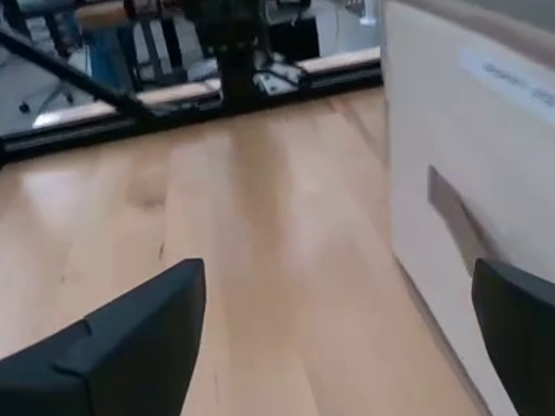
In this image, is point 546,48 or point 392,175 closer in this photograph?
point 546,48

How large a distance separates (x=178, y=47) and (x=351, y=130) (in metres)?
2.77

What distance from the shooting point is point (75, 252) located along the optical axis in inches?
18.55

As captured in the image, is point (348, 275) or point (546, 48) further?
point (348, 275)

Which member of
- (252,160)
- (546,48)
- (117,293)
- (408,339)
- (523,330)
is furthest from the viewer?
(252,160)

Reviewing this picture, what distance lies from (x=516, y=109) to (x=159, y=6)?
37.9cm

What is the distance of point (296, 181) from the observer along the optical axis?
1.712ft

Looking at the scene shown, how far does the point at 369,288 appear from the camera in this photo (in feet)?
1.21

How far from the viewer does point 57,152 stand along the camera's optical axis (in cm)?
67.8

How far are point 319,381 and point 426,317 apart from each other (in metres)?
0.09

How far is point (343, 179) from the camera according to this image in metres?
0.51

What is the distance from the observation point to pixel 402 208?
0.34 m

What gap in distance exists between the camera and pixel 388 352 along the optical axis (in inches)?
12.50

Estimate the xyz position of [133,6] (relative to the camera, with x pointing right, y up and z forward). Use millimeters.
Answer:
(-135, 189, 450)

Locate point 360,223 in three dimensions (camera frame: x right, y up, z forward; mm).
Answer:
(78, -14, 441)

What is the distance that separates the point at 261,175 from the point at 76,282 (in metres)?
0.22

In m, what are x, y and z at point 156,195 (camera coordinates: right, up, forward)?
(-0.134, 0.014, 0.538)

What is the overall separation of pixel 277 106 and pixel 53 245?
0.36 metres

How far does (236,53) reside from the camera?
0.65 m

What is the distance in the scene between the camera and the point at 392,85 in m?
0.31

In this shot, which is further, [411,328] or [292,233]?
[292,233]

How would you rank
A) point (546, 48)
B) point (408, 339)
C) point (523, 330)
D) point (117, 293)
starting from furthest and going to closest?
point (117, 293), point (408, 339), point (546, 48), point (523, 330)

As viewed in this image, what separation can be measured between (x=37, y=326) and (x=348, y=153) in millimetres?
360
